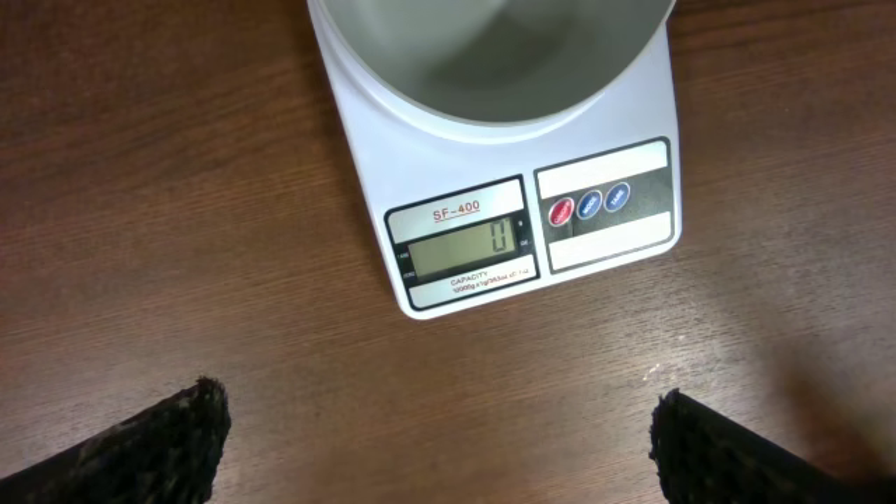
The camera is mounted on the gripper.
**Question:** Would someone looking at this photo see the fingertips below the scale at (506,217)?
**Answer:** Yes.

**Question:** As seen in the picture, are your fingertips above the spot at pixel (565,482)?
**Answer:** Yes.

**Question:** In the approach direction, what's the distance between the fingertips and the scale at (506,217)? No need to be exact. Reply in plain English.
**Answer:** The approach depth from the fingertips to the scale at (506,217) is about 14 centimetres.

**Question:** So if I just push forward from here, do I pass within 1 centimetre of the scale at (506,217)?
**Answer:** No.

